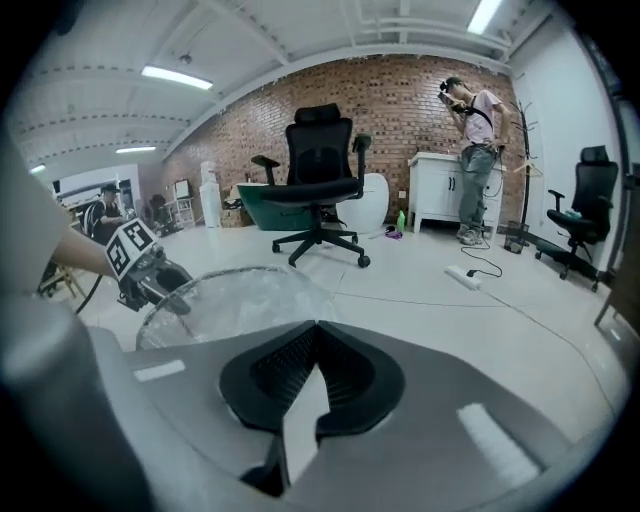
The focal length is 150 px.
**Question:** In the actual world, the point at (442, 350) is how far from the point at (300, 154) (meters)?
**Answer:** Just about 1.320 meters.

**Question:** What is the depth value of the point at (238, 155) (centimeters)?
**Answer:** Depth: 232.2 centimeters.

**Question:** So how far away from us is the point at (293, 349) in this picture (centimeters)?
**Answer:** Close to 8.1 centimeters.

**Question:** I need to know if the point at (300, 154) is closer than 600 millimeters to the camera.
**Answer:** No

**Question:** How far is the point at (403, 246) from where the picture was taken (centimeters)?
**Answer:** About 107.7 centimeters.

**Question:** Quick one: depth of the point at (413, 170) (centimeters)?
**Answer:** Roughly 142.0 centimeters from the viewpoint.

